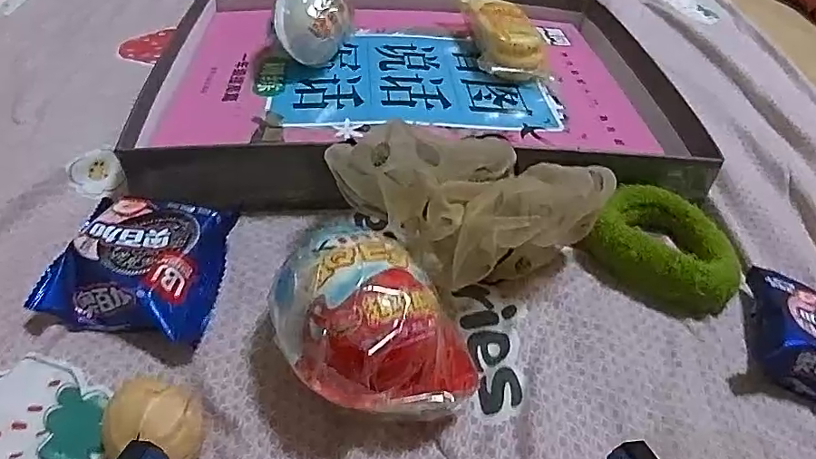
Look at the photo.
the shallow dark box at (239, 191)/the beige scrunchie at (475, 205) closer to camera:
beige scrunchie
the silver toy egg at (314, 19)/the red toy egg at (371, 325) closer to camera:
red toy egg
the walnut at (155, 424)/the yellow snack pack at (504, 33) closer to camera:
walnut
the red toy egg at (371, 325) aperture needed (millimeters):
48
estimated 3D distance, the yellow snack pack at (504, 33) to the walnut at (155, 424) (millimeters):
298
